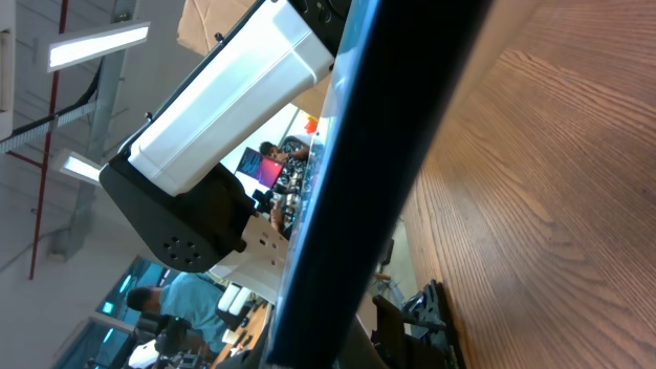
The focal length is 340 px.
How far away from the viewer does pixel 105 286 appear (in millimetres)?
3660

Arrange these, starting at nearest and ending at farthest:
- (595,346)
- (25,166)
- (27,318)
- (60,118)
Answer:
(595,346) < (60,118) < (25,166) < (27,318)

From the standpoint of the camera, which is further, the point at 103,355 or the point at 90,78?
the point at 103,355

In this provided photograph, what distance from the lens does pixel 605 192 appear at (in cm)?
39.2

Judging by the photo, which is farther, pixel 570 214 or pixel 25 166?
pixel 25 166

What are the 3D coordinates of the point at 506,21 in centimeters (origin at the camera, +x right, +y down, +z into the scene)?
(39.2, -35.8, 74.4)

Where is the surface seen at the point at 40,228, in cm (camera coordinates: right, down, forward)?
(-287.7, 43.5, 333.6)

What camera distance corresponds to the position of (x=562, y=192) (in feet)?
1.457

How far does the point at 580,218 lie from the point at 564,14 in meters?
0.432

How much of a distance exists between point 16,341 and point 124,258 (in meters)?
1.136

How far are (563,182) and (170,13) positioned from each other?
11.192 feet

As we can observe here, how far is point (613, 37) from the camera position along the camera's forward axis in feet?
1.610

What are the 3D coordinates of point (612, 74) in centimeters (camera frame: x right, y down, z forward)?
(38.4, -14.8, 46.0)

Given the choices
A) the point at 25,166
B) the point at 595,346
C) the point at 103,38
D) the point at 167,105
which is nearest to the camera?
the point at 167,105

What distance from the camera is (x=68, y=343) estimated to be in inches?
134.22

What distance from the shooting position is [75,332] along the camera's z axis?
11.347 feet

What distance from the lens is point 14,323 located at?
129.12 inches

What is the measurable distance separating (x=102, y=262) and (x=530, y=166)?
14.209 ft

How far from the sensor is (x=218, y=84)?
238mm

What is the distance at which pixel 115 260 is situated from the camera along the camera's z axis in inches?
147.98

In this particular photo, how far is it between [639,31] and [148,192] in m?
0.627

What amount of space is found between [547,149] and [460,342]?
308 millimetres

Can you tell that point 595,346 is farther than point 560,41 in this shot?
No
